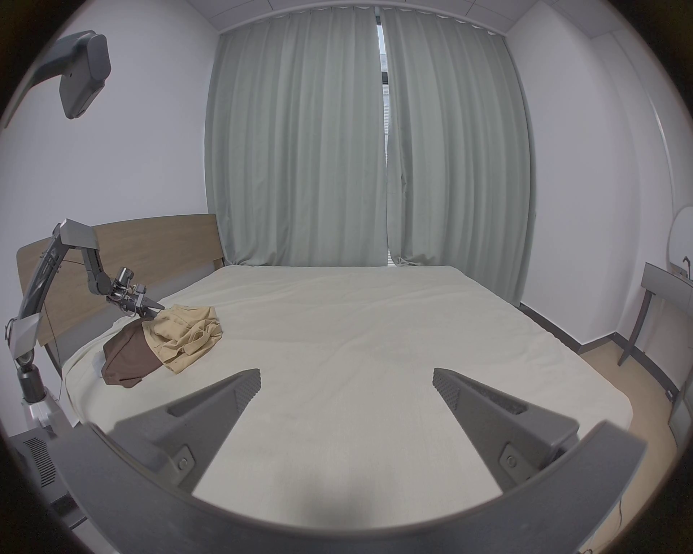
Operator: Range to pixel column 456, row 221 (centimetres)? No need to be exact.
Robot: 131 centimetres
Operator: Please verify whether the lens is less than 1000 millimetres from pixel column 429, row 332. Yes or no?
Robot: Yes
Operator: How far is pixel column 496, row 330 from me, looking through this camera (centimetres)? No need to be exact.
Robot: 56 centimetres
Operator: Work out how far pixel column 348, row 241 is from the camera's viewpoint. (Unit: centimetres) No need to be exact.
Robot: 144 centimetres
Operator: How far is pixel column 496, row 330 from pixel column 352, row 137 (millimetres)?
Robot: 1451 millimetres
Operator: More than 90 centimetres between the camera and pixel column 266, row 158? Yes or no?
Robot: Yes
